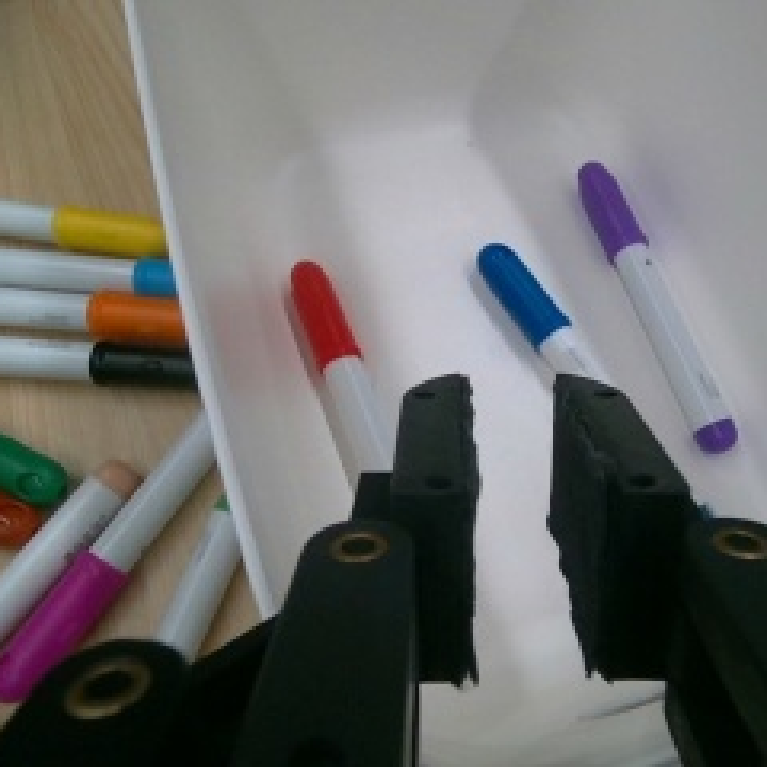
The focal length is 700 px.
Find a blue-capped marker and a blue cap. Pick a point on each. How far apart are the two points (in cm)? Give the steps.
Blue-capped marker: pixel (544, 327), depth ~ 26.8 cm
Blue cap: pixel (516, 289), depth ~ 27.3 cm
Offset across the image ~ 1.9 cm
Depth offset = 27.3 - 26.8 = 0.5 cm
Distance = sqrt(offset across the image**2 + depth offset**2) = sqrt(1.9**2 + 0.5**2) = 2.0 cm
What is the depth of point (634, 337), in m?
0.281
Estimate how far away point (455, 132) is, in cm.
31.4
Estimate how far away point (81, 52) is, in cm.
32.8
